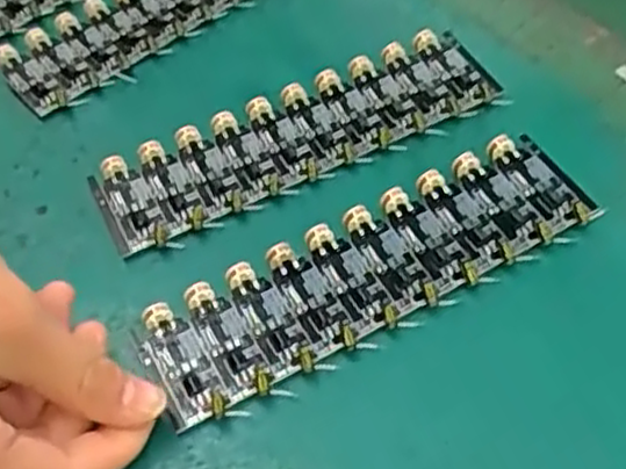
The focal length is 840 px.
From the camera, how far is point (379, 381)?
26.7 centimetres

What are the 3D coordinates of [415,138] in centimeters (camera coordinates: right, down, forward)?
(4.0, -3.8, 33.0)

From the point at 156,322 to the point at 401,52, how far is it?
158mm

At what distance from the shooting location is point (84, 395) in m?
0.235

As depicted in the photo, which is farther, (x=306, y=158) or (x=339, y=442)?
(x=306, y=158)

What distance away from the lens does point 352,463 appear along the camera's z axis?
0.820ft

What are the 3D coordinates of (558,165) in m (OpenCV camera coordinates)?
(0.090, -0.025, 0.312)

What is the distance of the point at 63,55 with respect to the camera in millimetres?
368

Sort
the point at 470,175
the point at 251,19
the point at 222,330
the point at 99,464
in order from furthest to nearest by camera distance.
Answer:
the point at 251,19
the point at 470,175
the point at 222,330
the point at 99,464

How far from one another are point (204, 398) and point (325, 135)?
0.394ft

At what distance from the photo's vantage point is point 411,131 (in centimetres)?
33.2

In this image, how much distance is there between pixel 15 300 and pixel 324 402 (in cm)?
9.9

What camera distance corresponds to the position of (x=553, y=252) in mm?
292

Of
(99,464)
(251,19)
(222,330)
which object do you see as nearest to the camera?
(99,464)

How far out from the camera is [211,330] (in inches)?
10.90

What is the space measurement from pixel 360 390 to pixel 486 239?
7.2 centimetres

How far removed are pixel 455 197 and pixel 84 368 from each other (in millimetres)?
145

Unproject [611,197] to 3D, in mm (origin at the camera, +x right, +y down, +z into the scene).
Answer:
(106, -13, 301)

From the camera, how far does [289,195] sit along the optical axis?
31.6 cm

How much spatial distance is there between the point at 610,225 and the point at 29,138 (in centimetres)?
22.9

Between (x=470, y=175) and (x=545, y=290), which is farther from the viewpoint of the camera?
(x=470, y=175)

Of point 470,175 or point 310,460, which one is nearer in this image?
point 310,460

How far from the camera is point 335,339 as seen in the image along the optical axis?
0.274m
